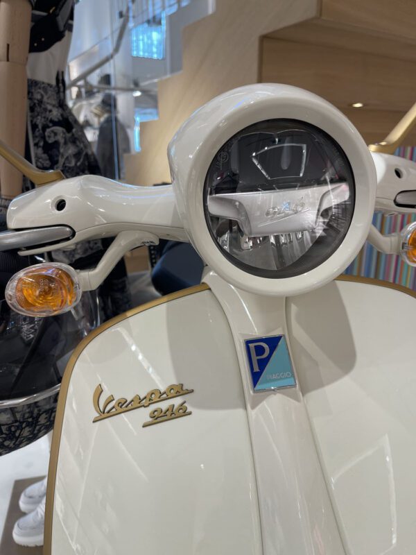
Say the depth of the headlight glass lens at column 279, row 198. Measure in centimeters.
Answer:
64.5 centimeters
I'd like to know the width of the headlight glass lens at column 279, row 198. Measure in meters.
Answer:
0.159 meters
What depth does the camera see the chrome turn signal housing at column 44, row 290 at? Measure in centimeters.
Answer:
66.1 centimeters
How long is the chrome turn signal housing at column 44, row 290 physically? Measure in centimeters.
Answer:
8.1 centimeters
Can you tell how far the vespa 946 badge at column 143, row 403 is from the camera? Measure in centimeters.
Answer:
68.5 centimeters
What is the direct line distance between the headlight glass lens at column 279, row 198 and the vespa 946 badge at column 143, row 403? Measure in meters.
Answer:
0.271 meters
